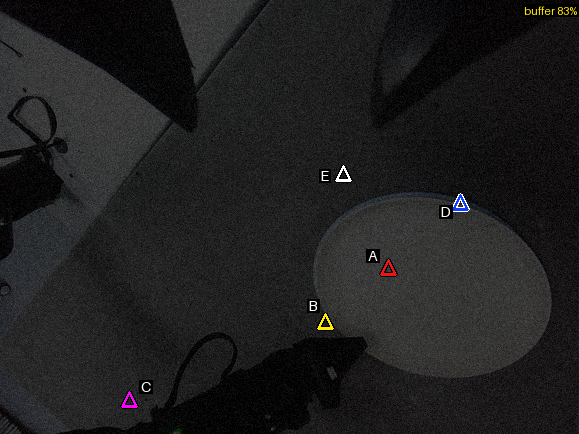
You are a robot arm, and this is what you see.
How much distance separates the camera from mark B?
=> The depth is 472 millimeters.
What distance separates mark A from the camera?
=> Mark A sits about 407 millimeters away.
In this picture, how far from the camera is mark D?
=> Mark D sits about 348 millimeters away.
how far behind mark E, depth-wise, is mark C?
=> Roughly 311 millimeters.
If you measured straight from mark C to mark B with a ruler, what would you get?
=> It's about 424 millimeters.
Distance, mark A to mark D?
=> 98 millimeters
